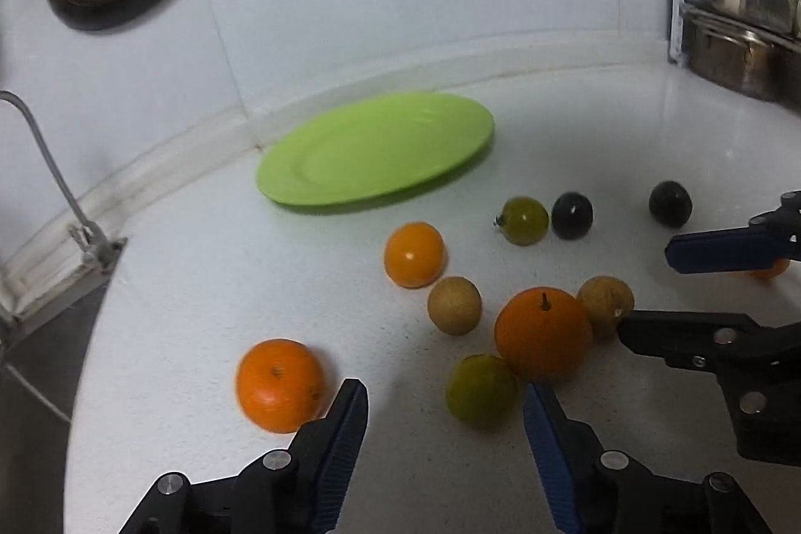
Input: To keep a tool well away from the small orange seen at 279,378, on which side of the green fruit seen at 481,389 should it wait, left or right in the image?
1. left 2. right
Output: 2
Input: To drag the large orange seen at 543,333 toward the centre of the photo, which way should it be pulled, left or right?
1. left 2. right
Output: 1
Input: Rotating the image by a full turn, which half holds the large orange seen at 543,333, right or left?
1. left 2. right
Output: 2
